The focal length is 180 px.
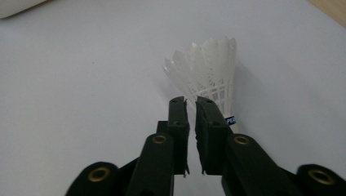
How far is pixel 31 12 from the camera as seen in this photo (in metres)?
0.241

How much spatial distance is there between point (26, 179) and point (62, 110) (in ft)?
0.216

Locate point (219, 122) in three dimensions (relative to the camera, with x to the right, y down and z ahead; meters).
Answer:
(0.020, 0.011, 0.076)

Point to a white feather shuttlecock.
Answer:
(208, 69)

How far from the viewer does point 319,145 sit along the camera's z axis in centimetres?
14.5

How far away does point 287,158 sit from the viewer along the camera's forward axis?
5.63 inches

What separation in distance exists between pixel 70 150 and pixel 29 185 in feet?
0.139

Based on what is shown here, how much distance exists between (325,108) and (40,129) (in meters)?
0.268

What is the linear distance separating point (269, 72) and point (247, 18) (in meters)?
0.073

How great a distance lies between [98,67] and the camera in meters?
0.195

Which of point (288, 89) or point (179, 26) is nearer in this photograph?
point (288, 89)

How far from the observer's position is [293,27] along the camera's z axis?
193 mm

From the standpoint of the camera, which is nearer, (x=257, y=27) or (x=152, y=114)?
(x=152, y=114)

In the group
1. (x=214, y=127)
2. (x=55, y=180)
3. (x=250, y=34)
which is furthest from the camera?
(x=250, y=34)

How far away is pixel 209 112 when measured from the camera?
0.085 m

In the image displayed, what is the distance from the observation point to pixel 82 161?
15.7cm

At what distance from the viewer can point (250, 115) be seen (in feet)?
0.525

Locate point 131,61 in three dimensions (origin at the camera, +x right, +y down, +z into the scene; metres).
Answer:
(-0.045, -0.040, 0.194)
